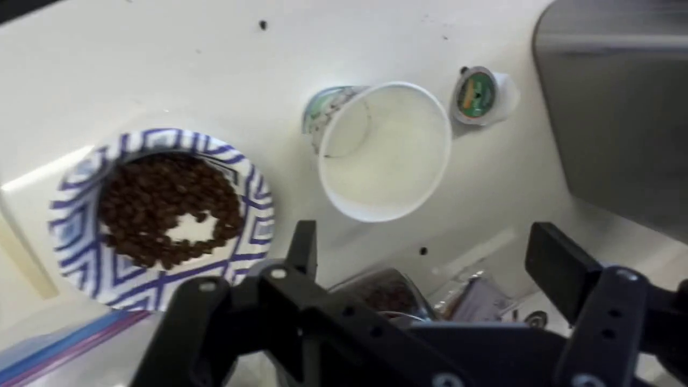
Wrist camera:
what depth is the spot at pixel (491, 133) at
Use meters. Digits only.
0.40
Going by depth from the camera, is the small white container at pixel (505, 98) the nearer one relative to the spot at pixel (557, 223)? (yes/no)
yes
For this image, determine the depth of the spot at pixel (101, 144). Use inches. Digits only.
11
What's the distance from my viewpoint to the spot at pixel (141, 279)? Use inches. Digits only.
12
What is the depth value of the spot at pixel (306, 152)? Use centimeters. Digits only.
34
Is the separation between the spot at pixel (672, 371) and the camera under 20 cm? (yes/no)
yes
